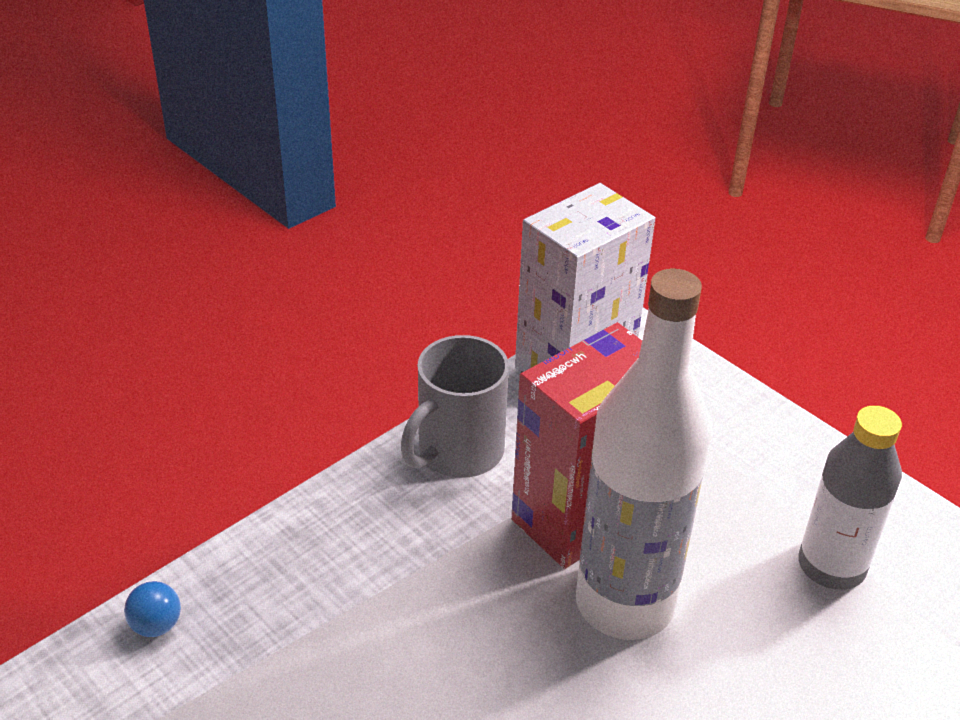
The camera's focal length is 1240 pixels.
What's the depth to the ball at pixel x=152, y=609? 881 mm
How far back from the lens is the spot at x=140, y=142? 2537 mm
How far is it from the bottle at pixel x=853, y=502 over to the box at pixel x=580, y=272? 279 mm
